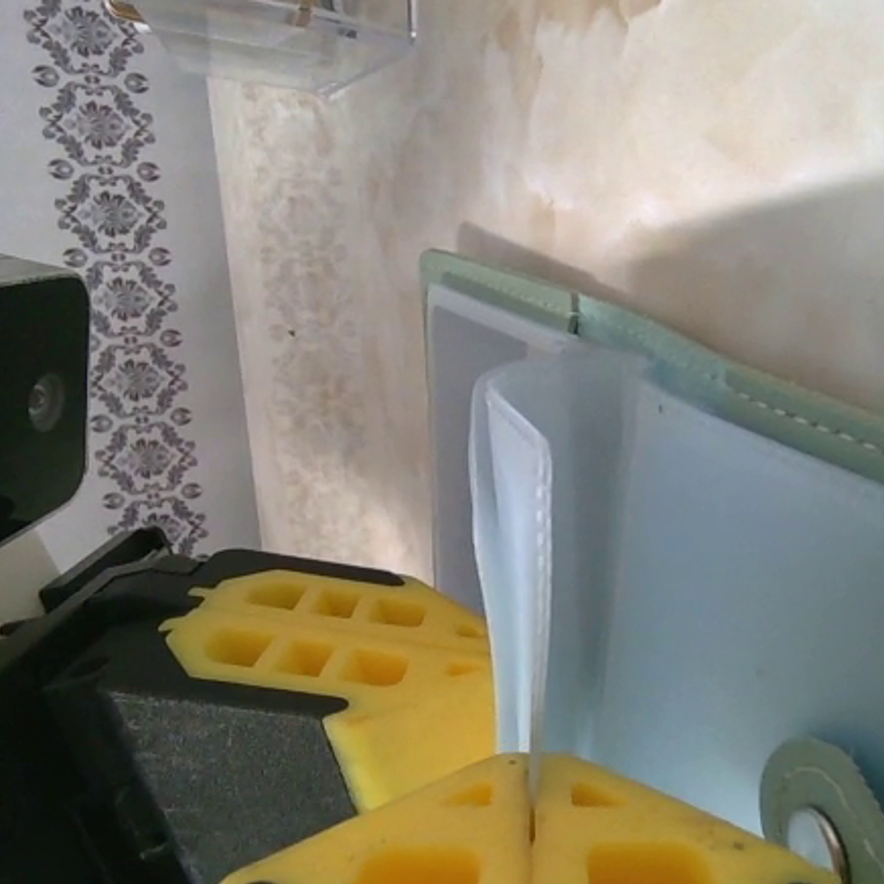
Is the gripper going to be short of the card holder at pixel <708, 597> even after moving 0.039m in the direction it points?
no
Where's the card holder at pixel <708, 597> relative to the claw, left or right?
right
